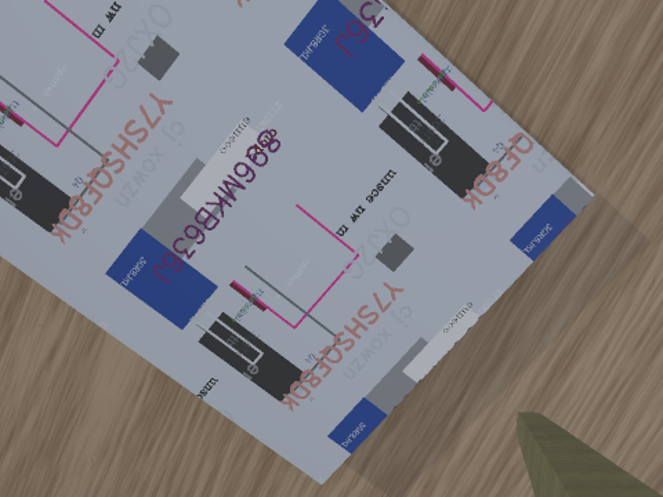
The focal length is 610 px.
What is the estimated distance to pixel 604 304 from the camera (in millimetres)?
229

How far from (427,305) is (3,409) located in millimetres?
173

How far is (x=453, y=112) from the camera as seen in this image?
0.629 ft

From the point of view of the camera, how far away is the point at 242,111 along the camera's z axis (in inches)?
7.67

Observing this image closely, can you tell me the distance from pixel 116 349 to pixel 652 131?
0.708 feet

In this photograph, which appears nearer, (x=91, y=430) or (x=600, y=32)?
(x=600, y=32)

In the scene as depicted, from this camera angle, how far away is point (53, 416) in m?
0.251

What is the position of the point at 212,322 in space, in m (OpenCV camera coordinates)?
(-0.041, 0.025, 0.214)

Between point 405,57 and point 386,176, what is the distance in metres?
0.037

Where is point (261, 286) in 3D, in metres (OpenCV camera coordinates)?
(-0.024, 0.013, 0.209)

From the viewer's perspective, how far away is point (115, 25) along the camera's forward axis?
19.0cm

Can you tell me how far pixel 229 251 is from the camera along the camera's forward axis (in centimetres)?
20.7

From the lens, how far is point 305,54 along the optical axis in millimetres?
190

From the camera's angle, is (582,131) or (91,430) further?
(91,430)

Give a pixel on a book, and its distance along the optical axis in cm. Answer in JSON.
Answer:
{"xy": [243, 192], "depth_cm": 20.1}

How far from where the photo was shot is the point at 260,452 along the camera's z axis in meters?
0.251

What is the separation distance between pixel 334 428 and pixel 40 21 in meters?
0.164
